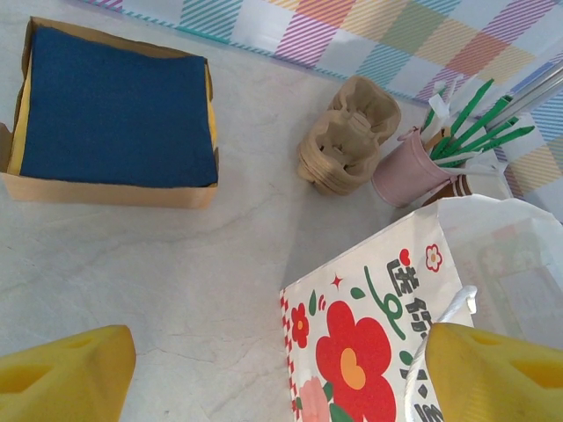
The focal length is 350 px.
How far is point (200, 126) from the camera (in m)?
0.45
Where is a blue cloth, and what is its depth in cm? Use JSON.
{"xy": [118, 116], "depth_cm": 40.7}
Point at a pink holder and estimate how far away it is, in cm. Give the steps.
Location: (405, 175)
Edges: (391, 152), (423, 193)
Apparent size = √((423 - 391)² + (193 - 152)²) = 52 px
Actual size ≈ 8.2 cm
Depth = focal length · actual size / apparent size = 350 · 8.2 / 52 = 55.2 cm
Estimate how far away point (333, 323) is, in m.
0.31
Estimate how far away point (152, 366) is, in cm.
34.4
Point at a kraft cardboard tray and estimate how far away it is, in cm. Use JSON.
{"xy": [22, 188], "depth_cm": 33.7}
